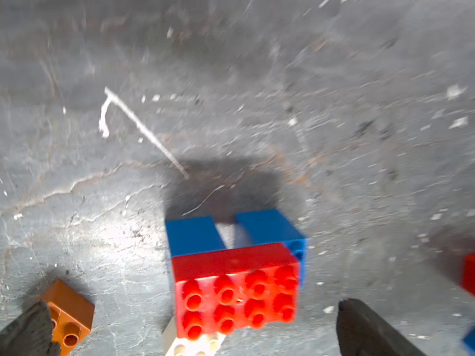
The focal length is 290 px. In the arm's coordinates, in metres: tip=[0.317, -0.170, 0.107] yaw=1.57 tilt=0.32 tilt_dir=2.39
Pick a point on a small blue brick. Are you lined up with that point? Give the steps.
Small blue brick: pixel (194, 237)
Spot straight below the gripper: (164, 206)
Error right in the image: about 0.015 m
Error up in the image: about -0.011 m
Image right, in the arm's axes = (cos(yaw), sin(yaw)) = (cos(1.57), sin(1.57)) = (0.001, 1.000)
Image up, in the arm's axes = (-sin(yaw), cos(yaw)) = (-1.000, 0.001)
Move = error right * image right + error up * image up = 0.015 * (0.001, 1.000) + (-0.011) * (-1.000, 0.001) = (0.011, 0.015) m
Goal = tip + move = (0.317, -0.170) + (0.011, 0.015) = (0.328, -0.155) m
Distance to move = sqrt(0.011^2 + 0.015^2) = 0.019 m
Lined up (within 0.02 m)? 0.019 < 0.02, so yes
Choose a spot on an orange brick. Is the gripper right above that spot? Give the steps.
Orange brick: pixel (72, 310)
Spot straight below the gripper: (164, 206)
Error right in the image: about -0.057 m
Error up in the image: about -0.051 m
Image right, in the arm's axes = (cos(yaw), sin(yaw)) = (cos(1.57), sin(1.57)) = (0.001, 1.000)
Image up, in the arm's axes = (-sin(yaw), cos(yaw)) = (-1.000, 0.001)
Move = error right * image right + error up * image up = -0.057 * (0.001, 1.000) + (-0.051) * (-1.000, 0.001) = (0.051, -0.057) m
Goal = tip + move = (0.317, -0.170) + (0.051, -0.057) = (0.368, -0.227) m
Distance to move = sqrt(0.051^2 + (-0.057)^2) = 0.076 m
Lined up (within 0.02 m)? 0.076 >= 0.02, so no
